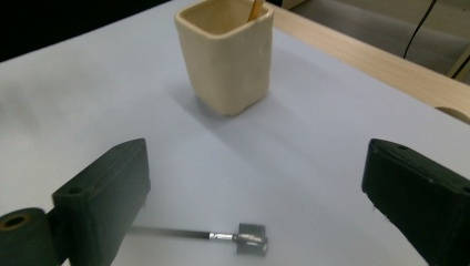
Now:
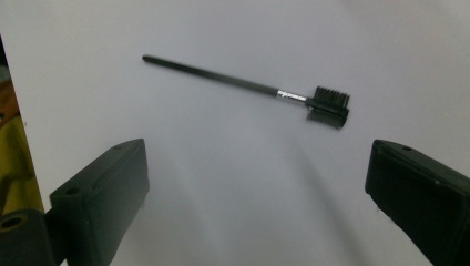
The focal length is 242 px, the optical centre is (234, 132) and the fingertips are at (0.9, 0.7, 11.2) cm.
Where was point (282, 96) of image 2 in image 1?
[213, 238]
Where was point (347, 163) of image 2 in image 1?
out of view
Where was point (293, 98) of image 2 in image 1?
[222, 238]
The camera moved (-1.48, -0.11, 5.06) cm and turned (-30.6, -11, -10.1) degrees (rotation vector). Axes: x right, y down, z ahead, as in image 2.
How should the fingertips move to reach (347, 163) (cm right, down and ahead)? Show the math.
Same point in image 1: out of view, so can't triangulate
Depth ≈ 15.9 cm
Right of the camera = (x - centre x) * depth / focal length = (347 - 234) * 15.9 / 242 = 7.4 cm
Down from the camera = (y - centre y) * depth / focal length = (163 - 132) * 15.9 / 242 = 2.0 cm
Offset = (right, down, depth) - fingertips = (7.4, 2.0, 15.9) - (0.9, 0.7, 11.2) = (6.5, 1.3, 4.7) cm
Between the fingers? no
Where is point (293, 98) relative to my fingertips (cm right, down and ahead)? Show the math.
Same point in image 1: (222, 238)
Lens distortion: small
With the camera's turn undone = (222, 238) rotated by (30.6, 11, 10.1) degrees = (263, 104)
Disparity in x = 263 - 293 = -30 px
Pixels from centre = 263 - 234 = 29 px
Depth = (focal length * move right - pixels from centre * move ahead) / disparity = (242 * (-1.48) - 29 * 5.06) / (-30) = (-358.16 - 146.74) / (-30) = -504.9 / (-30) = 16.8 cm
Right of the camera = (x - centre x) * depth / focal length = (293 - 234) * 16.8 / 242 = 4.1 cm
Down from the camera = (y - centre y) * depth / focal length = (98 - 132) * 16.8 / 242 = -2.4 cm
Offset = (right, down, depth) - fingertips = (4.1, -2.4, 16.8) - (0.9, 0.7, 11.2) = (3.2, -3.1, 5.6) cm
Between the fingers? no
